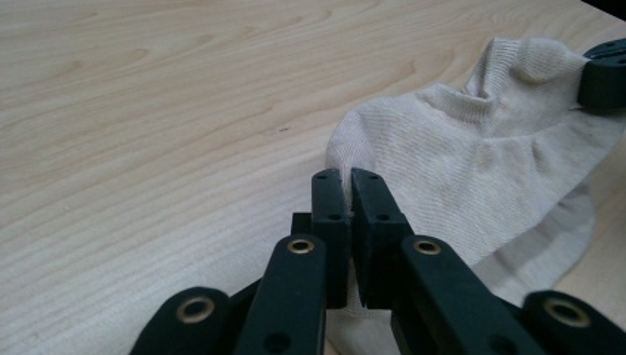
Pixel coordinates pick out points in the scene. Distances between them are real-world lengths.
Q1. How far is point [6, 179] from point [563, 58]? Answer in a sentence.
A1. My estimate is 0.271 m.

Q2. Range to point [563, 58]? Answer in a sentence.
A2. I'd say 0.146 m.

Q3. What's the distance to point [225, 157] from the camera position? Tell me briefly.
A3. About 0.181 m from the camera.

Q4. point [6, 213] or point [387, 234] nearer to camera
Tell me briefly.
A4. Point [387, 234], by the look of it.

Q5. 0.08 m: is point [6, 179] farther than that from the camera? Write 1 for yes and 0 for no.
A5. 1

